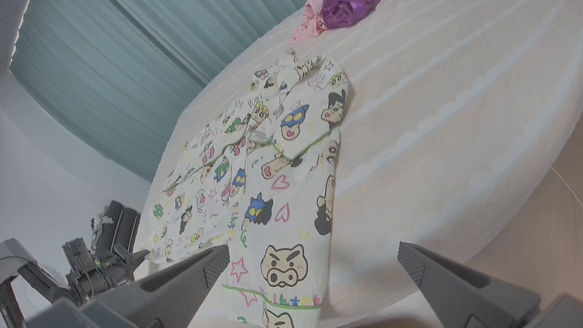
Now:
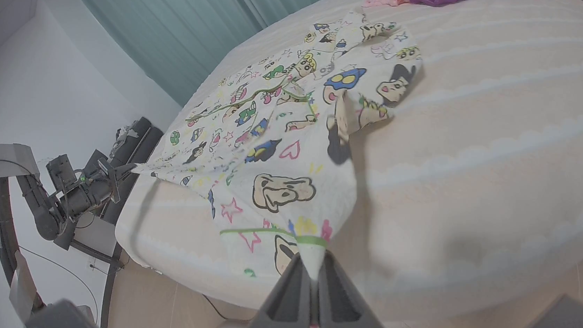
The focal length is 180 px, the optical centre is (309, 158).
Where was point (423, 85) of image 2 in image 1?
[355, 101]
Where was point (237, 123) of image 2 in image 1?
[216, 179]
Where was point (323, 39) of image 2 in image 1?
[266, 85]
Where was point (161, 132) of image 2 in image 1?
[135, 211]
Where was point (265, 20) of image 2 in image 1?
[205, 75]
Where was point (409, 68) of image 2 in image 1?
[340, 93]
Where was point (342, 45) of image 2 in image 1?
[284, 87]
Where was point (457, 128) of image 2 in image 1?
[390, 125]
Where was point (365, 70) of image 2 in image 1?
[308, 106]
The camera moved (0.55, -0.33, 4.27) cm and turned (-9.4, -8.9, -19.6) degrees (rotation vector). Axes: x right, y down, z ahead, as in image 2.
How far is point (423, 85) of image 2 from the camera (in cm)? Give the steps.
Match in image 1: (355, 101)
Lens distortion: too large to triangulate
Depth by eye: about 16.6 cm
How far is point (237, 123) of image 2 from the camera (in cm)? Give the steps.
Match in image 1: (216, 179)
Lens distortion: too large to triangulate
Depth by eye: about 31.8 cm
